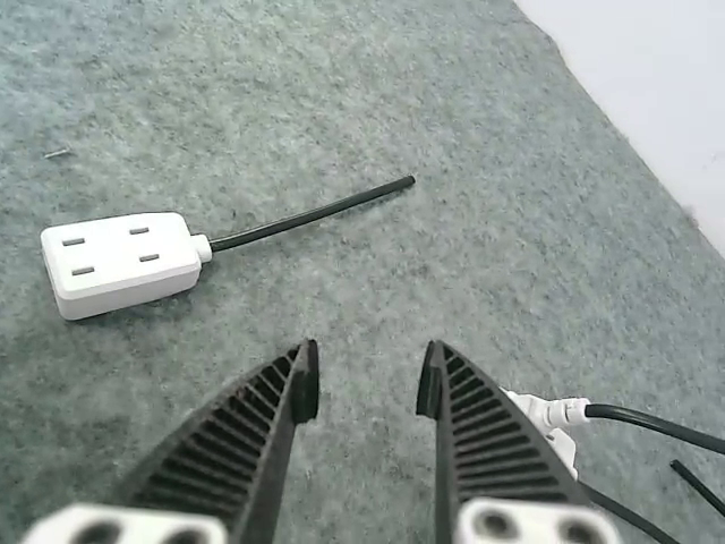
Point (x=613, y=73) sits 42.6 cm from the camera.
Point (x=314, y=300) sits 23.2 cm from the camera.
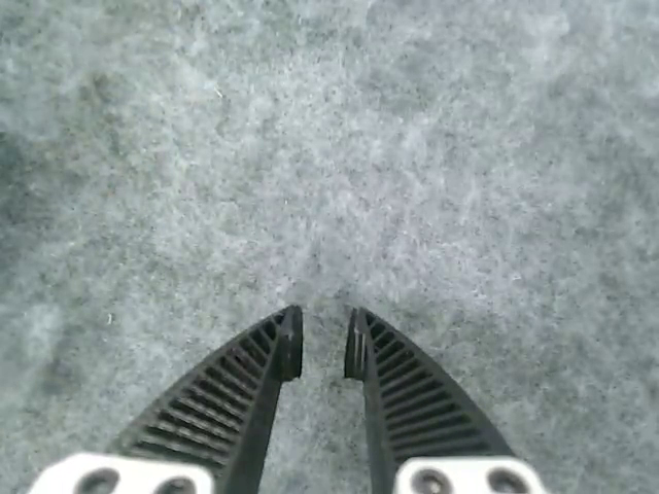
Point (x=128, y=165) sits 14.8 cm from the camera.
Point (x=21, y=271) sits 14.3 cm from the camera.
